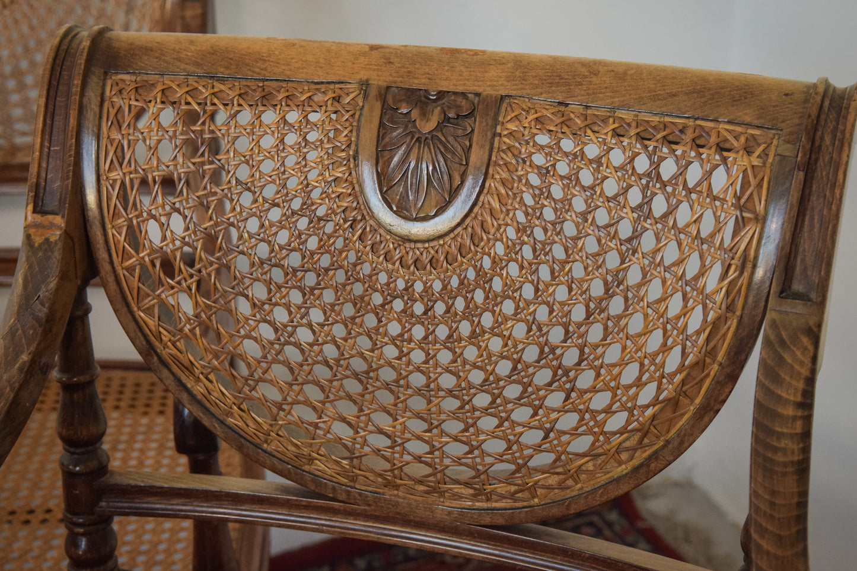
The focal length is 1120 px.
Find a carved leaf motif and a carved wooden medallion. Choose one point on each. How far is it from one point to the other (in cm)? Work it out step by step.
Carved leaf motif: pixel (423, 149), depth ≈ 72.0 cm
Carved wooden medallion: pixel (423, 157), depth ≈ 72.0 cm
Gap across the image ≈ 0.5 cm
Depth gap = 72.0 - 72.0 = 0.0 cm
Straight-line distance = √(gap across the image² + depth gap²) = √(0.5² + 0.0²) = 0.5 cm
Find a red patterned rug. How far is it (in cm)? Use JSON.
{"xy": [407, 557], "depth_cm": 137.8}
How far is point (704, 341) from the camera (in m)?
0.68
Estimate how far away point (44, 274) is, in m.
0.73
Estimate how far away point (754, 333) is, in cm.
66.5
